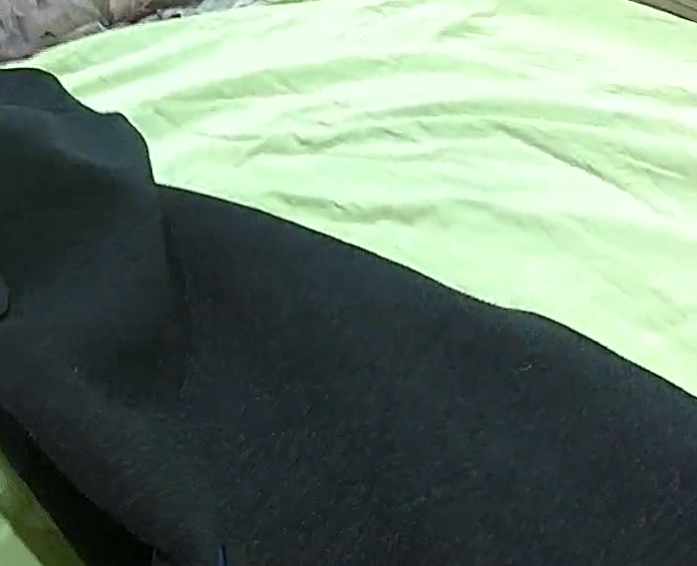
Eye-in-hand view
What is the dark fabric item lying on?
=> The dark fabric item is lying on a wrinkled light green sheet.
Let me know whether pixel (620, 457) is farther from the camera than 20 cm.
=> No.
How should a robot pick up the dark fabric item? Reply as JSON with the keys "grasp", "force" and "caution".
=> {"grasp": "pinch a fold or edge of the fabric", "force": "gentle but firm", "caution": "lift slowly and avoid catching the surface underneath"}
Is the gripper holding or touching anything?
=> No gripper fingers can be clearly made out, so nothing can be seen to be held or touched.
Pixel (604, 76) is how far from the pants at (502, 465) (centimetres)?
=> 29.0 cm.
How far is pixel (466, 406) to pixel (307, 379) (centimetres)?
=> 4.2 cm.
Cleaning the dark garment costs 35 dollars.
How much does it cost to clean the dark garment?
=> It costs 35 dollars to clean the dark garment.
